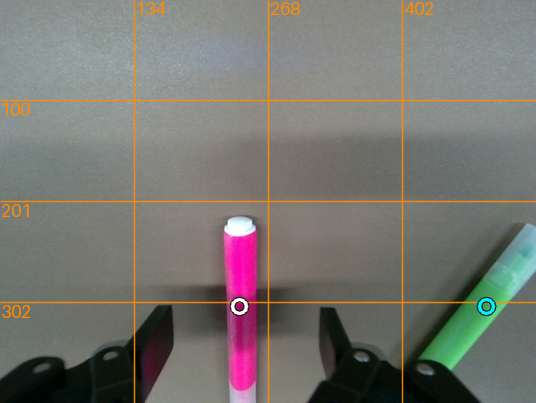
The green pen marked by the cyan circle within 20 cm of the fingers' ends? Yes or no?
Yes

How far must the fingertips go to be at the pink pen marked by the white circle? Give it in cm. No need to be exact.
Approximately 1 cm

